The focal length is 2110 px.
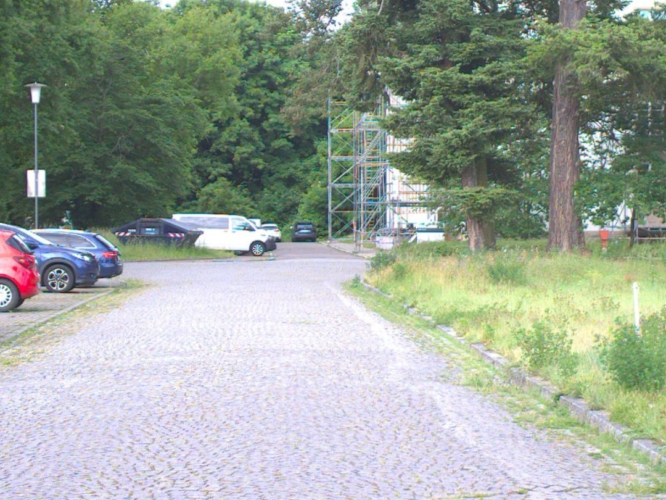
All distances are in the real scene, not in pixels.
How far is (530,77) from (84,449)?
46.2 m

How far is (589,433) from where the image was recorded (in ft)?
53.3

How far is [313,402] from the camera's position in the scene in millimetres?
18027

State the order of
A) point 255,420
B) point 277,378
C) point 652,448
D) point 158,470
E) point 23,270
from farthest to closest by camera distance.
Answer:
1. point 23,270
2. point 277,378
3. point 255,420
4. point 652,448
5. point 158,470

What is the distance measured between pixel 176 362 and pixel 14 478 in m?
10.9

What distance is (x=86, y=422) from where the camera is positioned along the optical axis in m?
16.3

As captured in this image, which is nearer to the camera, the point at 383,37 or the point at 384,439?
the point at 384,439

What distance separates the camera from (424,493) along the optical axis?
39.8ft

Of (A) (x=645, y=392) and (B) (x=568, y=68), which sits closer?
(A) (x=645, y=392)

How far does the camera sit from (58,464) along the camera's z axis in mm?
13534

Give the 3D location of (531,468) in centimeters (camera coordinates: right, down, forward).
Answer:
(126, 137, 1336)

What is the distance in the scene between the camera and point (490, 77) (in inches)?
2335

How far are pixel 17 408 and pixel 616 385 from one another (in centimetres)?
508

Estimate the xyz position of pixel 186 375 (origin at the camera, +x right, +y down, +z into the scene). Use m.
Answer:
(-1.49, 1.26, 21.52)

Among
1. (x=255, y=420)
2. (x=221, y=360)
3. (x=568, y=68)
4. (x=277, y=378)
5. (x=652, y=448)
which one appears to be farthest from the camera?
(x=568, y=68)

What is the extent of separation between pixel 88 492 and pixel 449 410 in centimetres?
603

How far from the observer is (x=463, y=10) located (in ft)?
194

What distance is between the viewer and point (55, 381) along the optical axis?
21302mm

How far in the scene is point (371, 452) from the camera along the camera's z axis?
46.2 feet

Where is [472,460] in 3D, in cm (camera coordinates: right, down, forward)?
(91, 136, 1378)

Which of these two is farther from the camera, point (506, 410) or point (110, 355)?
point (110, 355)

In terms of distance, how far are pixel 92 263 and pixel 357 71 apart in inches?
691

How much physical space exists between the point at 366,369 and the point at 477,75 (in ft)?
123
